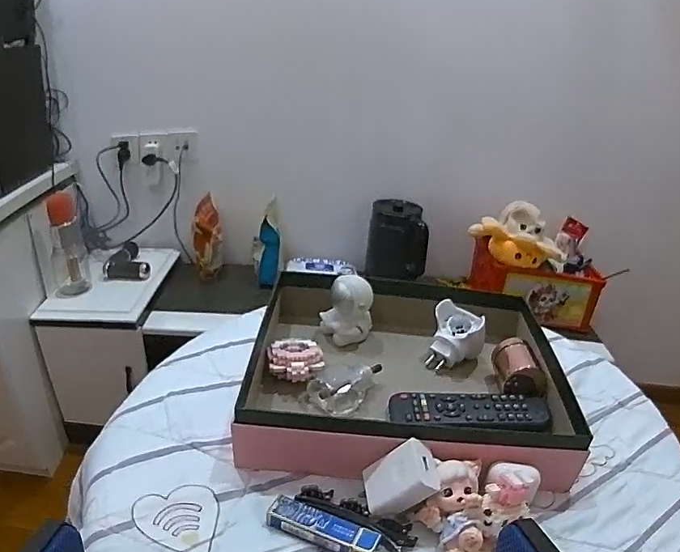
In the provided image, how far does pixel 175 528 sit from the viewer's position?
0.986 feet

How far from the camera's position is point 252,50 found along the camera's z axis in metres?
1.196

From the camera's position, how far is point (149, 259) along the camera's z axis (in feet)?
4.380

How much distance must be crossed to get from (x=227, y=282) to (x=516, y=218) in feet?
2.516

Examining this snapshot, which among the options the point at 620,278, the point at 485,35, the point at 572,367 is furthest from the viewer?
the point at 620,278

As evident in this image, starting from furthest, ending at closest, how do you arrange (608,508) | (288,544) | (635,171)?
(635,171) > (608,508) > (288,544)

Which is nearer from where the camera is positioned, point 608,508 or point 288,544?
point 288,544

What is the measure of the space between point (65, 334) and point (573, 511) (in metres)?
1.140

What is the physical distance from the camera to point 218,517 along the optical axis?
1.031 ft

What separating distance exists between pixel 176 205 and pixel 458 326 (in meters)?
1.054

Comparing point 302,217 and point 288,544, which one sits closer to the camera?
point 288,544

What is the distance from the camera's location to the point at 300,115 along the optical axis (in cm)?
127.4

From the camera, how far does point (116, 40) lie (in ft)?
3.792

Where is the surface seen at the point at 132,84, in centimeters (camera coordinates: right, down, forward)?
(-53.9, -54.8, 121.5)

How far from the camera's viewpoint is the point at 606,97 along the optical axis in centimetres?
123.1

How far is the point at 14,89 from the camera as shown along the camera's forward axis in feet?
3.255

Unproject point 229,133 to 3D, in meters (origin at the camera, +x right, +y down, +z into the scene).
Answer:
(-0.284, -0.393, 1.289)

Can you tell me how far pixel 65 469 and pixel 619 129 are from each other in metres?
1.874

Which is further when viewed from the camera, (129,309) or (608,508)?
(129,309)

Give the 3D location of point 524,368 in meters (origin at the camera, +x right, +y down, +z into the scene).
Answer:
(0.175, 0.080, 0.444)

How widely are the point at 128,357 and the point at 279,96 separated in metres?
0.768

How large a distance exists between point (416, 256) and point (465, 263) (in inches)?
9.75

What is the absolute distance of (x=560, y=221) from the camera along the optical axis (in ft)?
4.569
